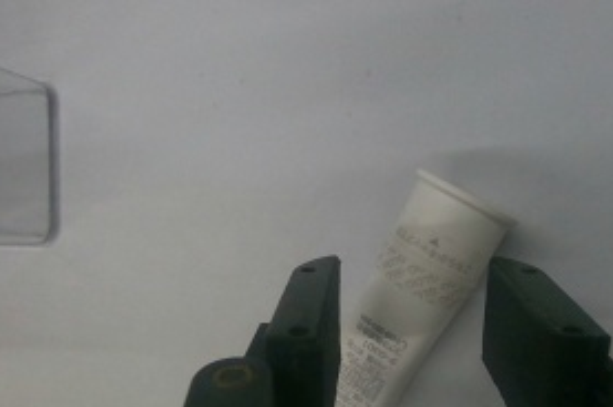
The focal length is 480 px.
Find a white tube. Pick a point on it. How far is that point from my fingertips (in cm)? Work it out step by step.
Where the fingertips would meet: at (398, 302), depth: about 11.2 cm
White tube: at (450, 231), depth: about 10.4 cm
Forward = object depth - fingertip depth = 10.4 - 11.2 = -0.8 cm
Right of the fingertips: about 1.1 cm
Down from the fingertips: about -1.6 cm
Straight-line distance = sqrt(forward^2 + right^2 + down^2) = sqrt((-0.8)^2 + 1.1^2 + (-1.6)^2) = 2.1 cm
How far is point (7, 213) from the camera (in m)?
0.188
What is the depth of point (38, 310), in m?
0.184
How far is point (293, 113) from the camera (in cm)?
14.3
